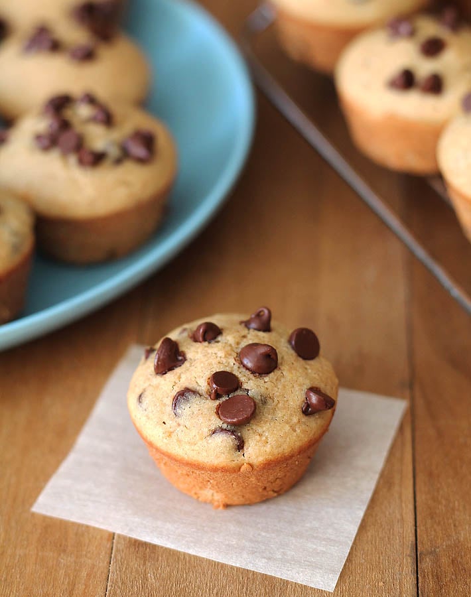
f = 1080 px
object width the chocolate chip muffin at pixel <233, 406> (centimetres) = 4.9
sensor-to-chocolate chip at pixel <237, 409> distance (centimetres) = 24.9
